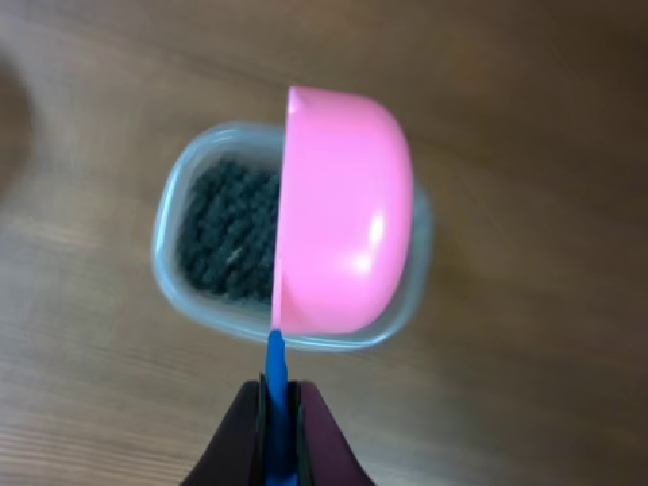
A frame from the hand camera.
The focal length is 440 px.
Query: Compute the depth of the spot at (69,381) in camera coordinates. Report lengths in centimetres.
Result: 28.5 centimeters
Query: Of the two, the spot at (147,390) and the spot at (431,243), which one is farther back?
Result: the spot at (431,243)
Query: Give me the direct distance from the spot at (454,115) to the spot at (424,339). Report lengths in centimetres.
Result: 18.6 centimeters
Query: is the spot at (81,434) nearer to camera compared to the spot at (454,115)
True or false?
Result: true
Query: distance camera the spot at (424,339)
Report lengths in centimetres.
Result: 36.1 centimeters
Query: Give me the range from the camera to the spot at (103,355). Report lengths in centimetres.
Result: 29.1 centimeters
